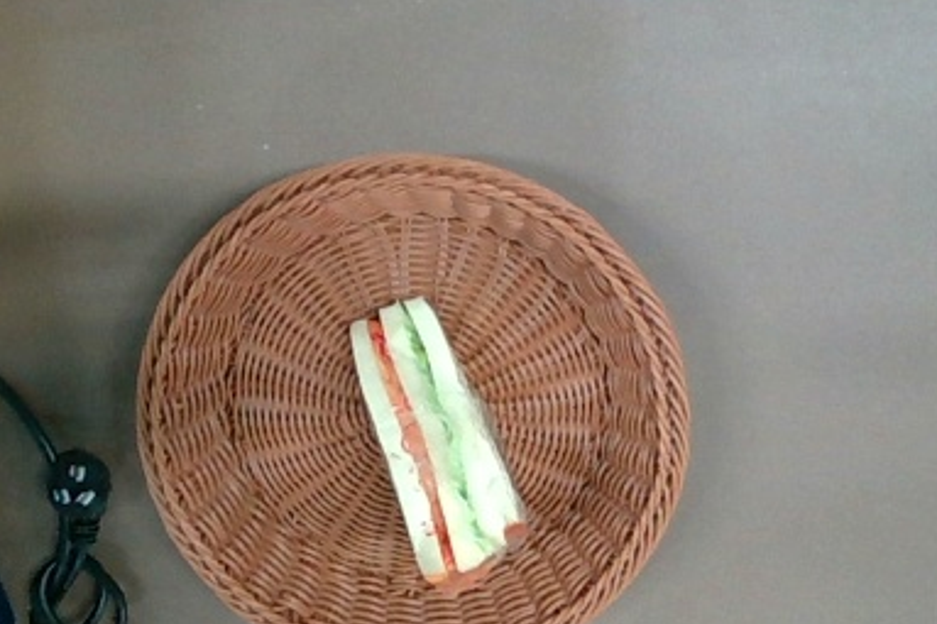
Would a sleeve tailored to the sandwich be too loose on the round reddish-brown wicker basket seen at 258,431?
No.

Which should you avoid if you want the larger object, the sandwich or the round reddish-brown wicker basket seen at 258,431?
The sandwich.

